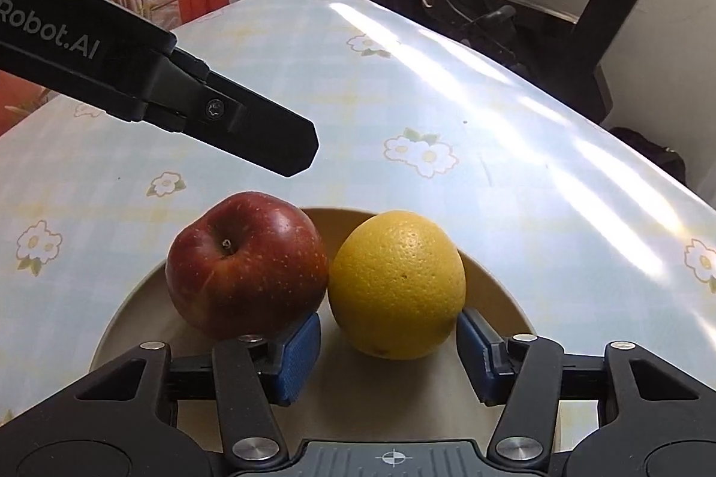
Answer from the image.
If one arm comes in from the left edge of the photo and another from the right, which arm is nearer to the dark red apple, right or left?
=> left
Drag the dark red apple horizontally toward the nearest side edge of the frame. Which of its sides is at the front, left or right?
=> left
